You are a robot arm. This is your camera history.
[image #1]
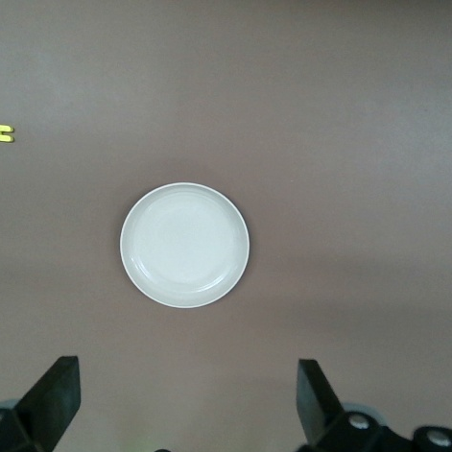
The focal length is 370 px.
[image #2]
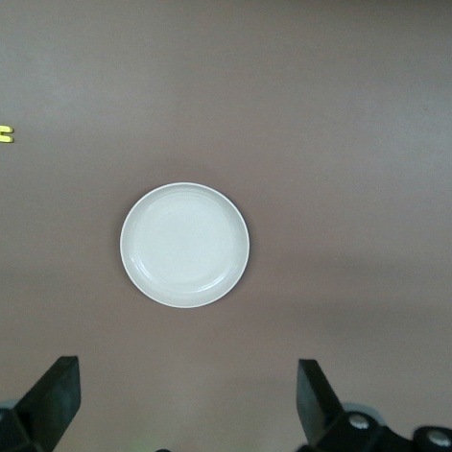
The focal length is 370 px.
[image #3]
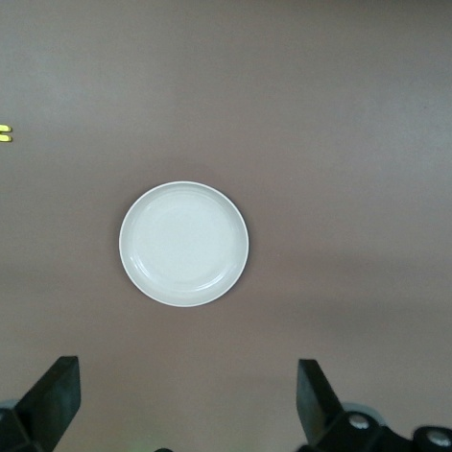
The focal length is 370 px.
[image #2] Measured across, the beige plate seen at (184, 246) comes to 0.20 m.
